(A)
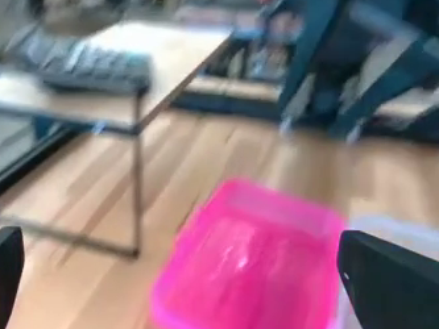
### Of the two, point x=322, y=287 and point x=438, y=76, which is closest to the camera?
Point x=438, y=76

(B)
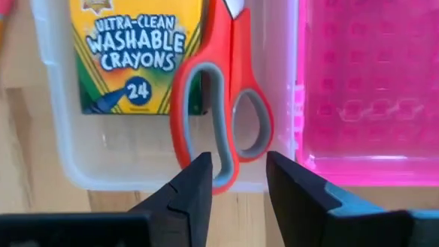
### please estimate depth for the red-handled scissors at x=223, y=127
0.131 meters

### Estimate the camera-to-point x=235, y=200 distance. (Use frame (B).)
0.183 meters

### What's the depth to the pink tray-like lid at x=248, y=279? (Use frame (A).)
0.405 meters

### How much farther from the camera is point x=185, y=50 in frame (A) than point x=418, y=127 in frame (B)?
0.410 meters

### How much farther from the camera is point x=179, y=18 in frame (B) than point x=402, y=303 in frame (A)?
0.033 meters

